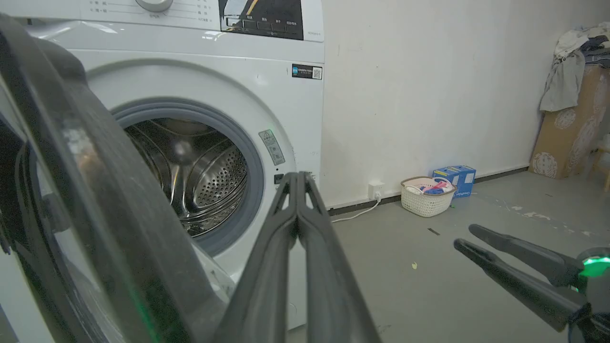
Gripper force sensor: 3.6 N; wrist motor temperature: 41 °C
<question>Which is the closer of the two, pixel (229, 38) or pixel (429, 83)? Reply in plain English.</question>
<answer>Should be pixel (229, 38).</answer>
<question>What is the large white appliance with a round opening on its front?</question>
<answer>A washing machine</answer>
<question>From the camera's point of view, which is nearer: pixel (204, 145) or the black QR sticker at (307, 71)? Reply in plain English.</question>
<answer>It looks like the black QR sticker at (307, 71) is nearer.</answer>
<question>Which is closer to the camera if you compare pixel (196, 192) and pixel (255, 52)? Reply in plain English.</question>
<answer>Pixel (255, 52), it seems.</answer>
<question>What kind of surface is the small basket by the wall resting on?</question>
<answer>It is resting on a smooth grey floor.</answer>
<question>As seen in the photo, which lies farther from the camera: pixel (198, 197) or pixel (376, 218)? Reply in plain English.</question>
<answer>Pixel (376, 218).</answer>
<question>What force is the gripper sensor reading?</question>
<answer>3.6 N</answer>
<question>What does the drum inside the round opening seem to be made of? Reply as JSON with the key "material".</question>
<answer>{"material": "metal"}</answer>
